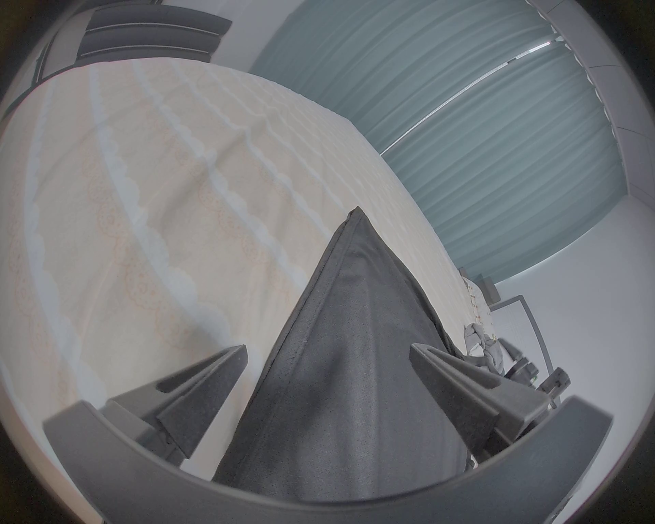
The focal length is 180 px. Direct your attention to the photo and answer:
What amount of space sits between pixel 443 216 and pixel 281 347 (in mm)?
1672

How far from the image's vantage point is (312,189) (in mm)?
228

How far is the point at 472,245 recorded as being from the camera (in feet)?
4.469

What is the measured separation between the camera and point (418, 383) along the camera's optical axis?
19.5 cm

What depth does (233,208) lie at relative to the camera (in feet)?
0.434

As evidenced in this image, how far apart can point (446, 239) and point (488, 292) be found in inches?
28.36

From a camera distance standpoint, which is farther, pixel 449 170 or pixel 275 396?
pixel 449 170

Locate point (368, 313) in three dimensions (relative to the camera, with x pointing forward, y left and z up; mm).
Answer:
(186, -46, -56)

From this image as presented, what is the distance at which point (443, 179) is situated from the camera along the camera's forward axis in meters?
1.196

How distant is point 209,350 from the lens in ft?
0.269

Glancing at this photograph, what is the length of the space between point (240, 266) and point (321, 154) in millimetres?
296

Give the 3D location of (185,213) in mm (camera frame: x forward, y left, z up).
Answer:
(102, 99, 34)

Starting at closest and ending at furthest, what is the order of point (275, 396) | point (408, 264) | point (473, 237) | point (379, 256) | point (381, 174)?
1. point (275, 396)
2. point (379, 256)
3. point (408, 264)
4. point (381, 174)
5. point (473, 237)

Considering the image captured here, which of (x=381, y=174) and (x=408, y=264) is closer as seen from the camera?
(x=408, y=264)

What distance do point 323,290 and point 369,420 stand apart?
127mm

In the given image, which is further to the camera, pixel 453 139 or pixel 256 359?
pixel 453 139

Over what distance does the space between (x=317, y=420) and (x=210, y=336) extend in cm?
9.0

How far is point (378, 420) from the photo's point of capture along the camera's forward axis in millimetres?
129

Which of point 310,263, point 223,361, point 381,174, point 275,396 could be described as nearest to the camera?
point 223,361

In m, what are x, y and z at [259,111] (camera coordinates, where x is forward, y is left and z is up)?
(0.238, 0.117, 0.263)

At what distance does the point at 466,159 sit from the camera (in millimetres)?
1039

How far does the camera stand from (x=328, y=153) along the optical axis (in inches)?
13.66

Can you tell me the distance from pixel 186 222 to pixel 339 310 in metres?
0.142
